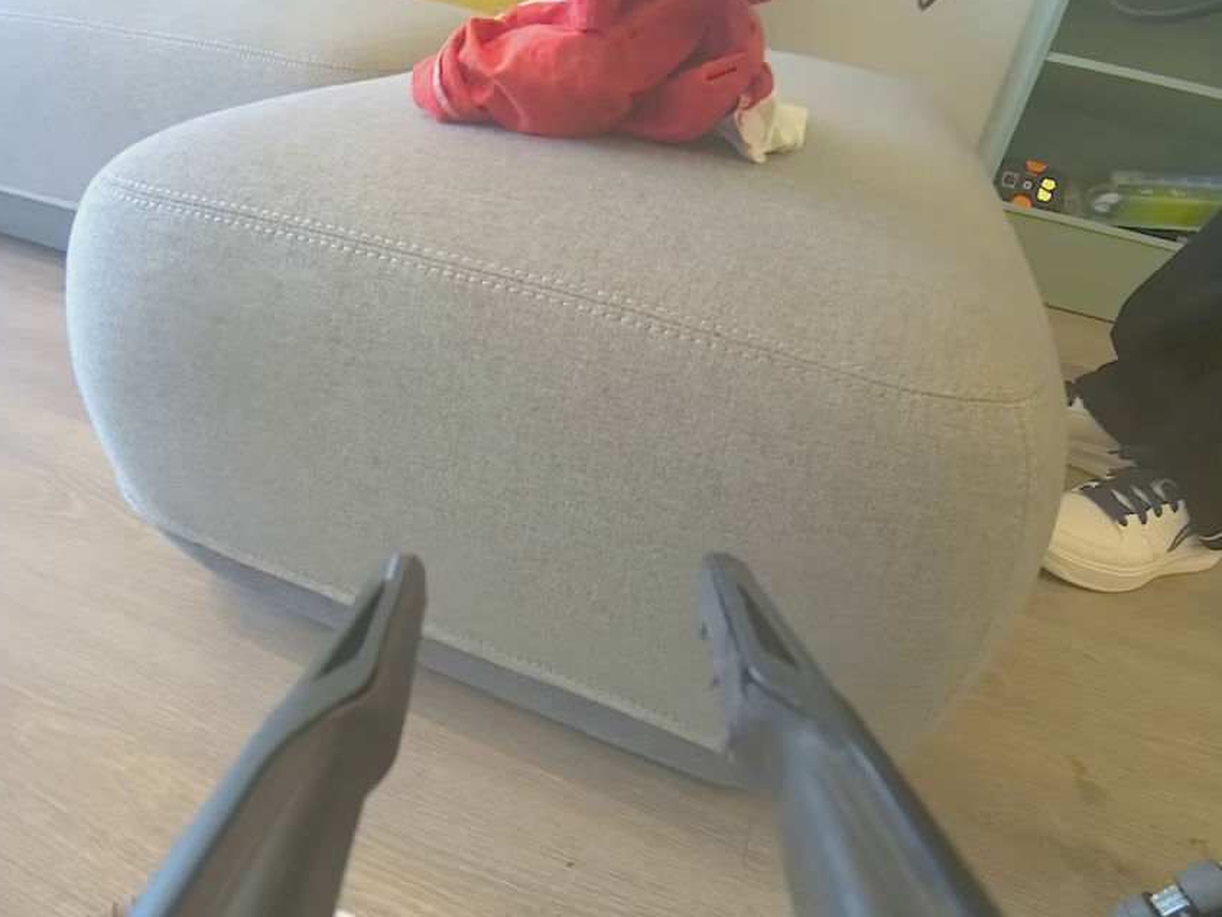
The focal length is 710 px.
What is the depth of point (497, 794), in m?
0.480
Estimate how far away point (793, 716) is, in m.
0.076
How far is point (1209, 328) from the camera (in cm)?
72.5
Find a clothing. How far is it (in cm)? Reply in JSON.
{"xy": [587, 64], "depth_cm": 36.5}
